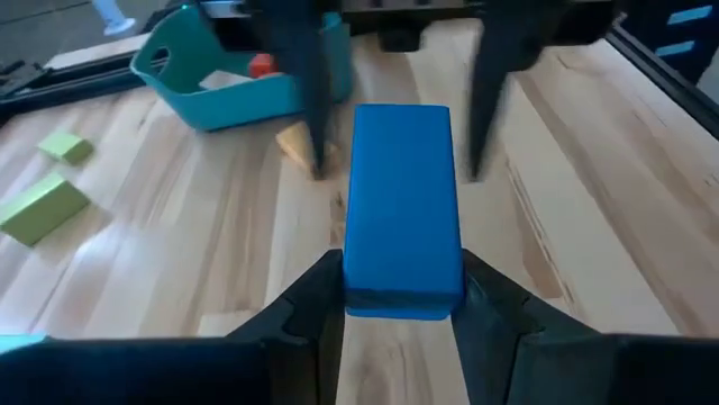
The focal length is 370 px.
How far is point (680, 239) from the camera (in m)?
0.206
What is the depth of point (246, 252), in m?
0.265
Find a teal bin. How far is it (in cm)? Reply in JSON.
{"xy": [261, 99], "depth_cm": 33.8}
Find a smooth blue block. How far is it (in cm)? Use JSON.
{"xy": [402, 245], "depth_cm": 9.2}
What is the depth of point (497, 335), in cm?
7.0
